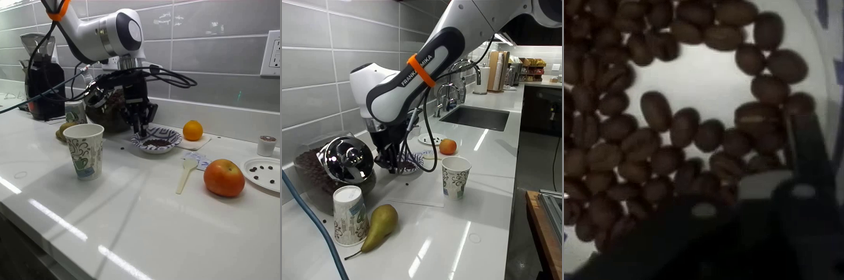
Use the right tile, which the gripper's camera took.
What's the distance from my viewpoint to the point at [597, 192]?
212 millimeters
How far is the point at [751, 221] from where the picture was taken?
128 millimeters
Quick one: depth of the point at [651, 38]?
194 millimeters
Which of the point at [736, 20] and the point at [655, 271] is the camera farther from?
the point at [736, 20]
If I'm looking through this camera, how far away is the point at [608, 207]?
210 millimeters
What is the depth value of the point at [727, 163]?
196 millimeters
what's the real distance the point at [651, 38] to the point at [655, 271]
100 millimeters
